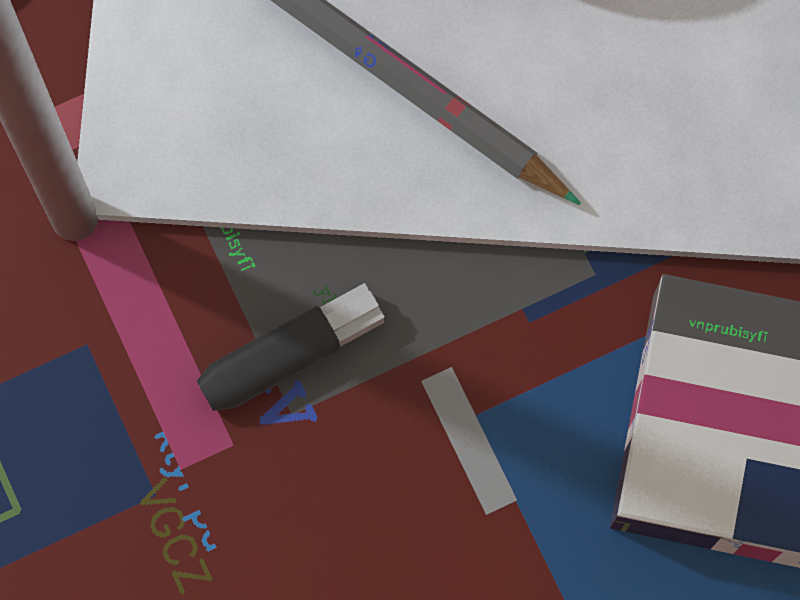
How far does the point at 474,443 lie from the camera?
0.696 metres

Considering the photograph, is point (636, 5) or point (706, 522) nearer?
point (706, 522)

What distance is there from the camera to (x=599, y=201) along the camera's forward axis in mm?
706

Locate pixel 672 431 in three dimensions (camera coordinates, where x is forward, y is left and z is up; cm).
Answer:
(67.0, -7.5, -3.6)

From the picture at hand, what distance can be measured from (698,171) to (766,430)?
0.275 feet

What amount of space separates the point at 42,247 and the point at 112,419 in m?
0.056

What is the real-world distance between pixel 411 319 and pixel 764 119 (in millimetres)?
119

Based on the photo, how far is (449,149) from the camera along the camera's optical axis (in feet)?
2.328

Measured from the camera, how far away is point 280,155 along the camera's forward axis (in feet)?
2.325

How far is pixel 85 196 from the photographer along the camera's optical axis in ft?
2.234

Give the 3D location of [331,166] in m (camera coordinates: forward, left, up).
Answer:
(0.708, 0.020, 0.039)

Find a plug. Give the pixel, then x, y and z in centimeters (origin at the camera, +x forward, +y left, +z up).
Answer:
[289, 349], at (69.0, 3.1, -1.4)

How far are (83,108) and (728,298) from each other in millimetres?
195

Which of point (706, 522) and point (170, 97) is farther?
point (170, 97)

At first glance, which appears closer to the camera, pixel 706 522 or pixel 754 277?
pixel 706 522

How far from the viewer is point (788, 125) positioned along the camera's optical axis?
712 millimetres

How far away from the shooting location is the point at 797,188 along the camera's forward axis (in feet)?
2.321

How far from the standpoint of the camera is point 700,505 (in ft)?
2.184
